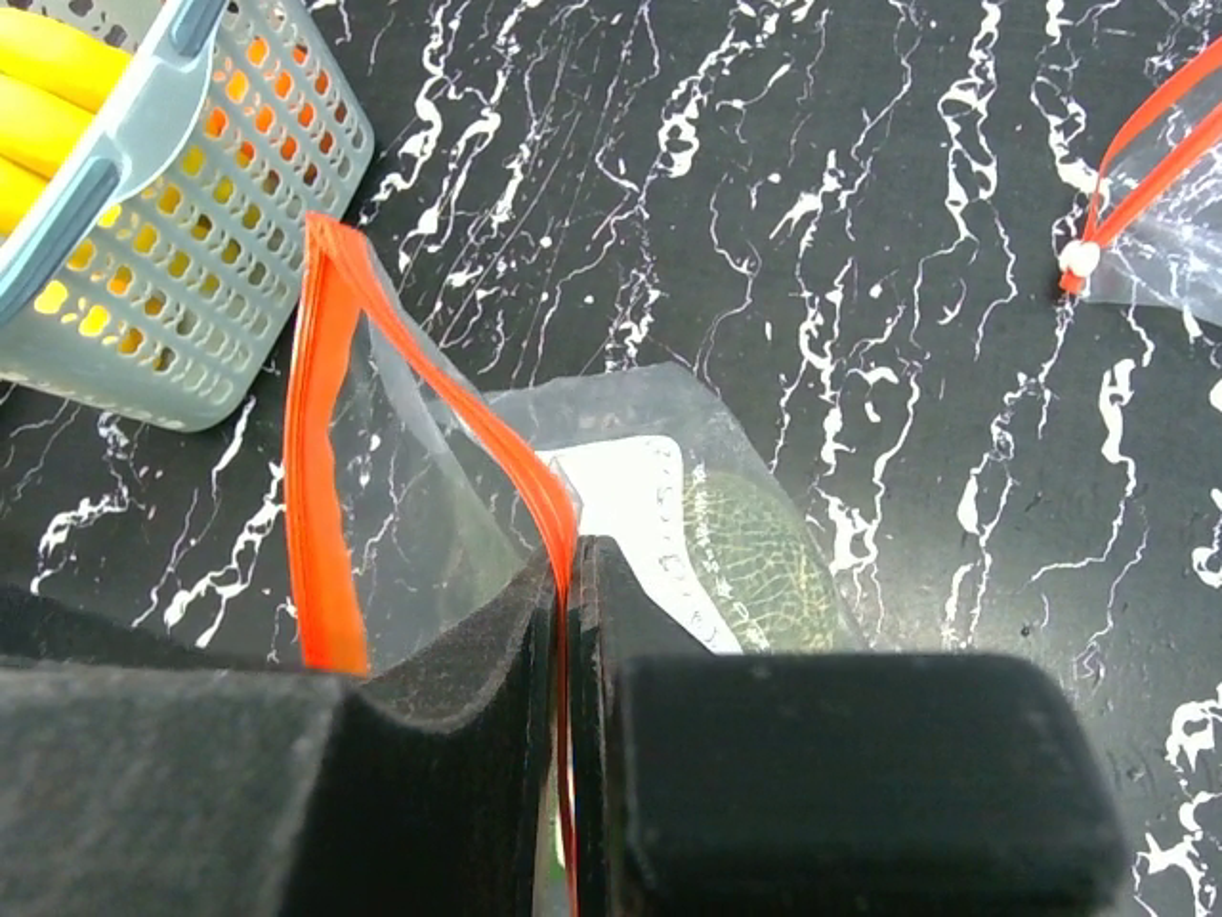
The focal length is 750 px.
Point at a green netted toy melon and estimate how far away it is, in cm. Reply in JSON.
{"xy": [753, 553], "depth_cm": 36.2}
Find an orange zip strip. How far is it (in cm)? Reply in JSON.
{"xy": [1177, 86], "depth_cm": 36.3}
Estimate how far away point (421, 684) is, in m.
0.077
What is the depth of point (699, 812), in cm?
3.4
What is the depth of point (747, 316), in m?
0.404
